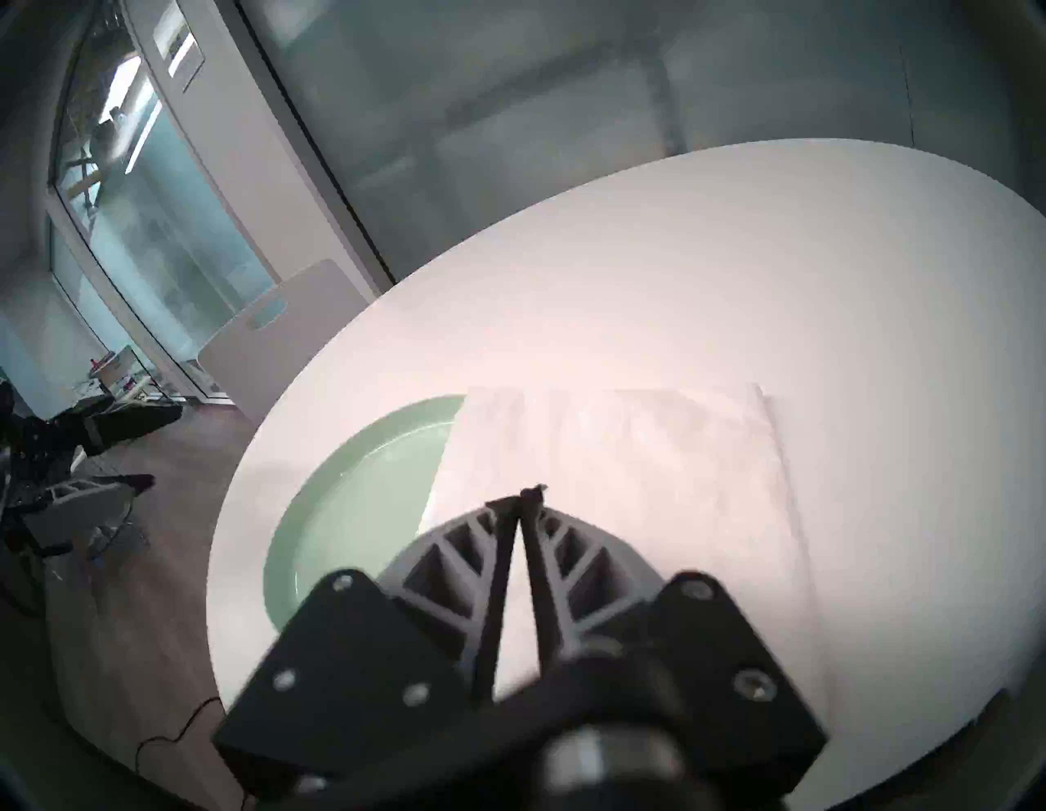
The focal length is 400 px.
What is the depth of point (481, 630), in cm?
6.8
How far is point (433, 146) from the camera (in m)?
0.962
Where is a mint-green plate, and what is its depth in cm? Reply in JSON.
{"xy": [354, 516], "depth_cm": 27.4}
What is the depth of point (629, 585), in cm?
7.8
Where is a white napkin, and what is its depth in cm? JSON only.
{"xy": [673, 471], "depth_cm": 20.8}
